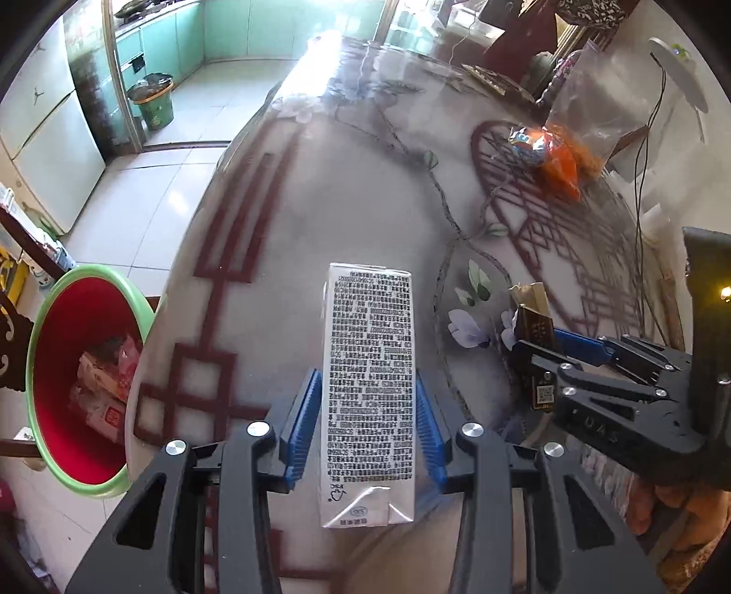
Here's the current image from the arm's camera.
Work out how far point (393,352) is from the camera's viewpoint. 112 millimeters, roughly.
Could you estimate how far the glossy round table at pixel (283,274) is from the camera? 169 millimeters.
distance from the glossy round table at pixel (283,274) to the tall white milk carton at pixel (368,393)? It comes to 98 millimeters.
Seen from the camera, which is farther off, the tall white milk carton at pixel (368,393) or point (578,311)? I'd go with point (578,311).
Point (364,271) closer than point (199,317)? Yes
